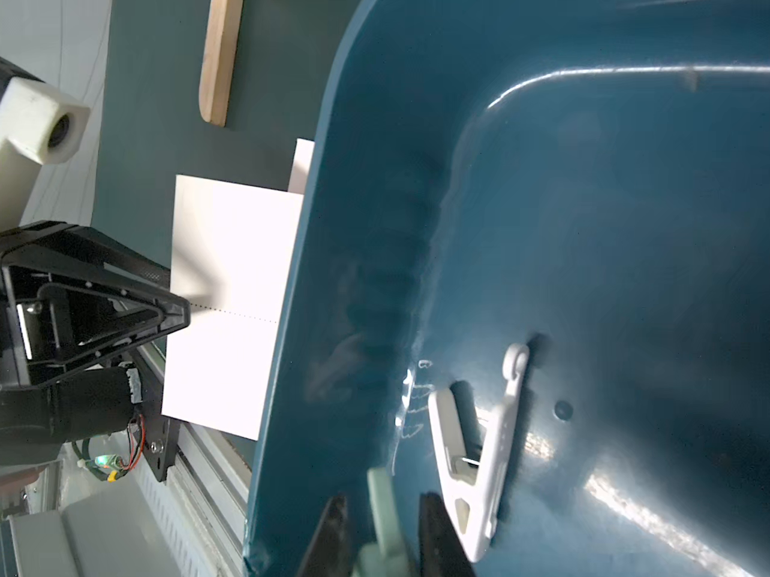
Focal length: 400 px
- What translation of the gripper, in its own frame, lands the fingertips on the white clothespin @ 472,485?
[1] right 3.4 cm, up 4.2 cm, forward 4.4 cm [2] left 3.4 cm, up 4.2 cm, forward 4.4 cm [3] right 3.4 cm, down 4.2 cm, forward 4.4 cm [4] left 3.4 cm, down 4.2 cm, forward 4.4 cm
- 3
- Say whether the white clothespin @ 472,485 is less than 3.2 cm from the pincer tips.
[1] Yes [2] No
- 2
